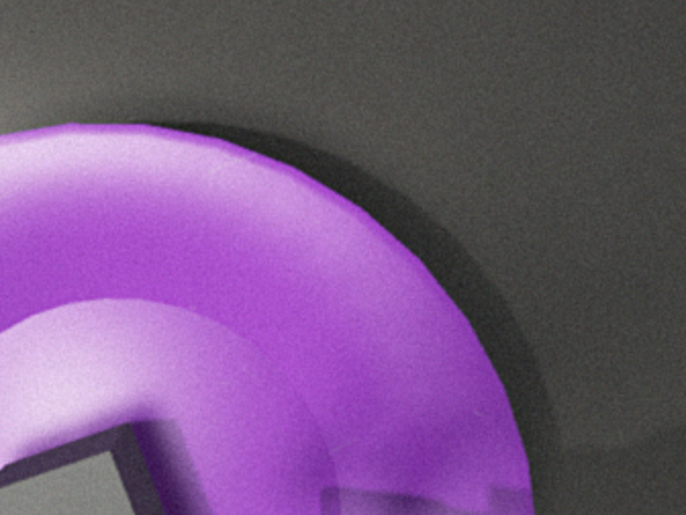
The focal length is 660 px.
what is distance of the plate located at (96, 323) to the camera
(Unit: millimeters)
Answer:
It's roughly 172 millimeters from the lens.
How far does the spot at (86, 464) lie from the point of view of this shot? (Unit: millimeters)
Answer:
I'd estimate 155 millimeters.
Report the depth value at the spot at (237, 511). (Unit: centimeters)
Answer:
Roughly 18.1 centimeters.
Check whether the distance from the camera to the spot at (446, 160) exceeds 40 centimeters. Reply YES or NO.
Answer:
NO
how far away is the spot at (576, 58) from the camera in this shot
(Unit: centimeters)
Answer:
Maybe 18.1 centimeters.
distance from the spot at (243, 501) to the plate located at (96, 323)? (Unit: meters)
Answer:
Around 0.063 meters, point to point.
